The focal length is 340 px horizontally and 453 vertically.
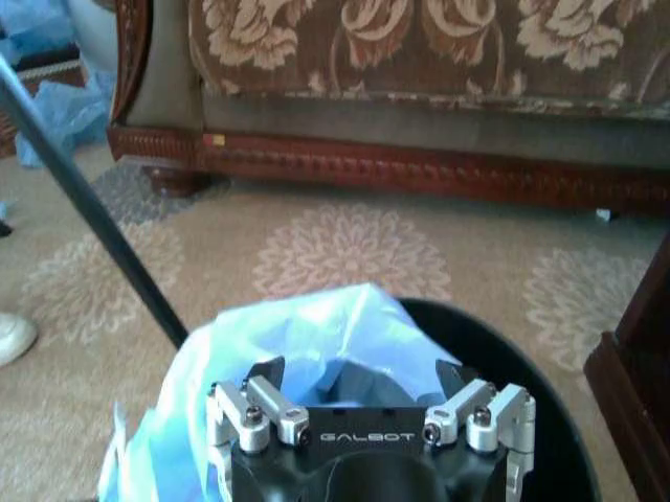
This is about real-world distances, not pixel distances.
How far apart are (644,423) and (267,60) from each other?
77.9cm

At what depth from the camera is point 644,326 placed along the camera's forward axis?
53.0cm

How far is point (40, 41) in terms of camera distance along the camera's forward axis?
1.10 m

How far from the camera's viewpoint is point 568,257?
83.6 cm

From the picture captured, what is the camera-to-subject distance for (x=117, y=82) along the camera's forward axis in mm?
818

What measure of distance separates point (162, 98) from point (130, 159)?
0.17m

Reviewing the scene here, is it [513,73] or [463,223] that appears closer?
[513,73]

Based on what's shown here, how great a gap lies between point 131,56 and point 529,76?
33.84 inches

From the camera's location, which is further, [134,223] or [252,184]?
[252,184]

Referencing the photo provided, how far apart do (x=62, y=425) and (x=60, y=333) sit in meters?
0.17

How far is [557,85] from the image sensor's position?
2.123 ft

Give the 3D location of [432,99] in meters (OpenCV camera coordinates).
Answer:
(0.192, -0.239, 0.688)

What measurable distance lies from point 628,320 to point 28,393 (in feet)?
3.25

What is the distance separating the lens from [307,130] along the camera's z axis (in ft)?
2.75

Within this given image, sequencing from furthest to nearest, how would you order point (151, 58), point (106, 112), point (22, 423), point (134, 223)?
point (106, 112) → point (134, 223) → point (151, 58) → point (22, 423)

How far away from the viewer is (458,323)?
340mm

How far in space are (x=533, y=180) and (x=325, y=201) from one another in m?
0.53

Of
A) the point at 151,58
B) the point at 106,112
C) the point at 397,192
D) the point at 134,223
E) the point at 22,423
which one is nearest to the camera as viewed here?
the point at 22,423

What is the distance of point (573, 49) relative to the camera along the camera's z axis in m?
0.63

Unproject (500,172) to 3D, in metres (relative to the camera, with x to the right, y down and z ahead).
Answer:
(0.392, -0.154, 0.818)

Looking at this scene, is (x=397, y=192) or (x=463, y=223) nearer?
(x=463, y=223)

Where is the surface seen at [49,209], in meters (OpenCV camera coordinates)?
(-0.774, -0.095, 0.907)

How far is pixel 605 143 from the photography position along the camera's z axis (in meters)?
0.77
